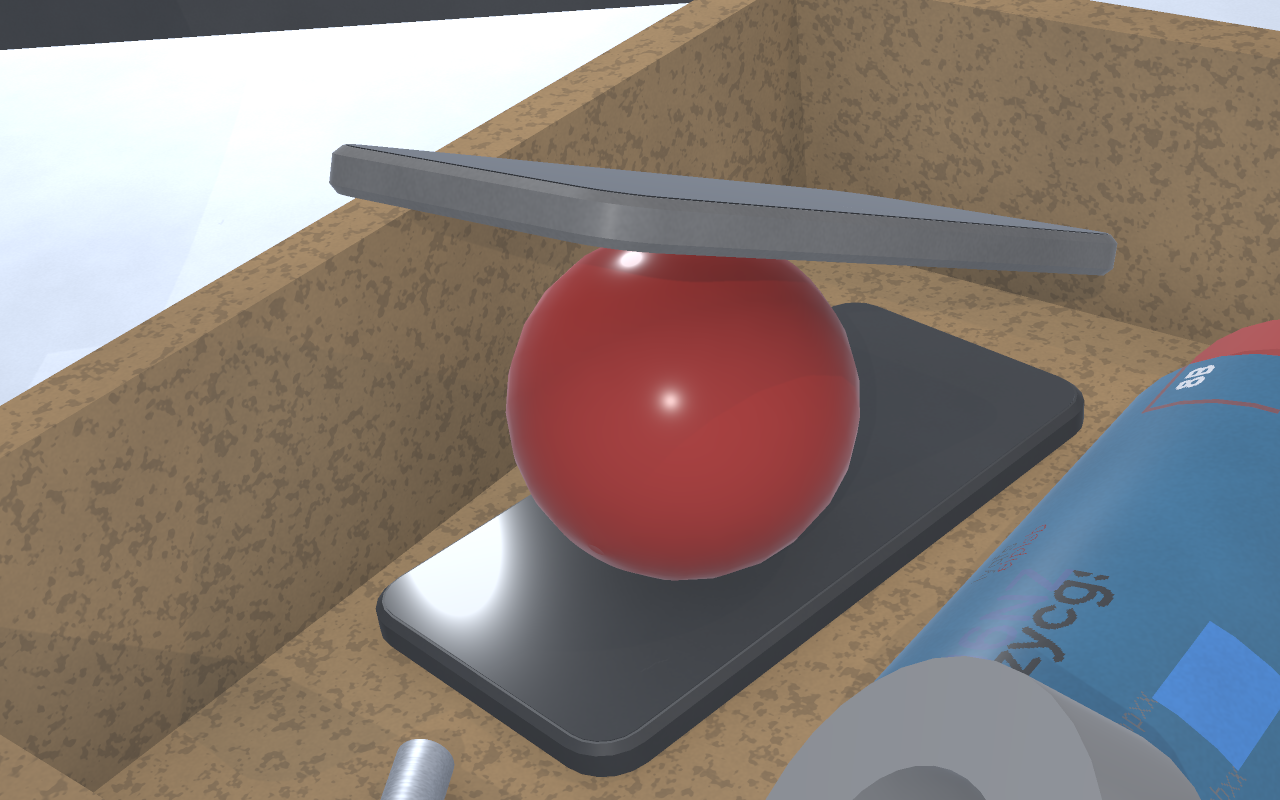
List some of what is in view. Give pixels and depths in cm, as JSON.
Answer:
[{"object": "ball", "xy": [682, 409], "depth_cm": 32.0}]

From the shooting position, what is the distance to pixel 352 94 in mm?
608

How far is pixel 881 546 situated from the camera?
1.195ft

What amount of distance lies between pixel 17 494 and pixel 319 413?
67mm

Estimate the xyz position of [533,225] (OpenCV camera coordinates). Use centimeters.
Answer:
(-1.6, -2.6, 27.4)

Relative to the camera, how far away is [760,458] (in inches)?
12.74

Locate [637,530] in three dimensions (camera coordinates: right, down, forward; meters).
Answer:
(0.000, 0.023, 0.330)

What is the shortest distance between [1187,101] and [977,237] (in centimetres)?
9.8

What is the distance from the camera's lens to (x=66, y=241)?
21.21 inches

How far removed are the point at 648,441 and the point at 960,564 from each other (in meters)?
0.083

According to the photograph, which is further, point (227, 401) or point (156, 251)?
point (156, 251)

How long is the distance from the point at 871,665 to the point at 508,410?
8.3 centimetres

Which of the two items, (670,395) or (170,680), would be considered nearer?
(670,395)

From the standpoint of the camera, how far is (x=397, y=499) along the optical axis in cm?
38.5

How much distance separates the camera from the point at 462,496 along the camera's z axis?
1.319 feet

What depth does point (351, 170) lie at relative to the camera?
30.2cm

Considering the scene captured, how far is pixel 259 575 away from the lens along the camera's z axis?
35.9 centimetres

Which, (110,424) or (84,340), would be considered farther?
(84,340)
